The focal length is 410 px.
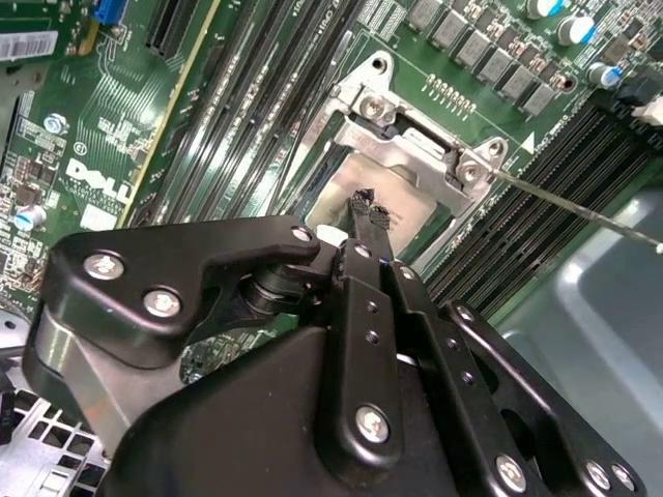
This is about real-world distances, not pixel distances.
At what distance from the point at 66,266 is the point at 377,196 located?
116mm

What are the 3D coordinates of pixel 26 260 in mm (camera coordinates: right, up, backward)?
(-140, -6, -186)

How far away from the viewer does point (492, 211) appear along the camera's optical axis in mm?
172

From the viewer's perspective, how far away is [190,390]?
6.3 cm

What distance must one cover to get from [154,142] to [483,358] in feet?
0.376

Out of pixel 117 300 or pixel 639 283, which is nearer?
pixel 117 300

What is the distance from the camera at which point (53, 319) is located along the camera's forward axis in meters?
0.068

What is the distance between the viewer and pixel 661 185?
6.55 inches

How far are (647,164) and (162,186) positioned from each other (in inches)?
7.54

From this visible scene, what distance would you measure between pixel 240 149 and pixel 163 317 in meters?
0.104

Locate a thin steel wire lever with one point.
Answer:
[578, 209]

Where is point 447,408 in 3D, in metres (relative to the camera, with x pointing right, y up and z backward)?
(0.022, -0.031, -0.078)

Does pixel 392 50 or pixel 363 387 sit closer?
pixel 363 387

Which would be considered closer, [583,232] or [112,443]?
[112,443]

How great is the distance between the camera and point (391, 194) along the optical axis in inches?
6.30

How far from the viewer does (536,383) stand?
10.3 cm

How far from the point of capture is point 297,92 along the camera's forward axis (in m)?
0.149

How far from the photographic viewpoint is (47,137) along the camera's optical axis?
158mm
